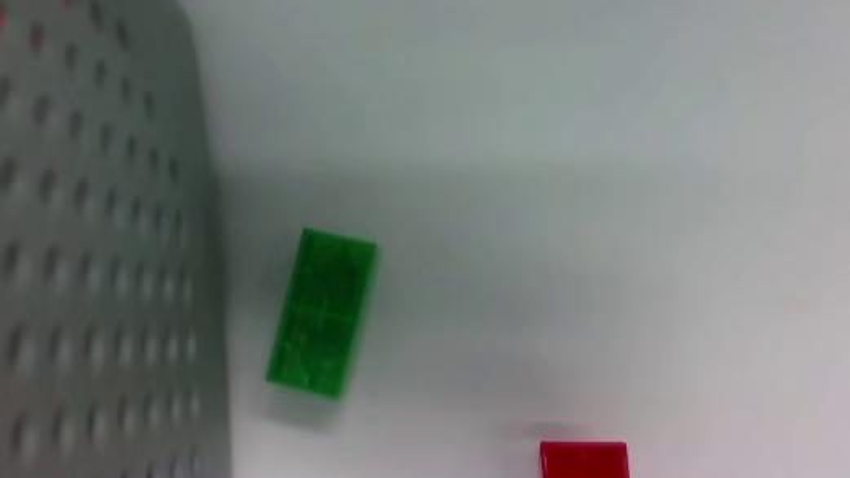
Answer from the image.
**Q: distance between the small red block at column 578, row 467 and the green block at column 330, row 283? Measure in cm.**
5.8

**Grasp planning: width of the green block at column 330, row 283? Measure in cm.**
1.6

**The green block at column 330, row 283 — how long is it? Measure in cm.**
3.1

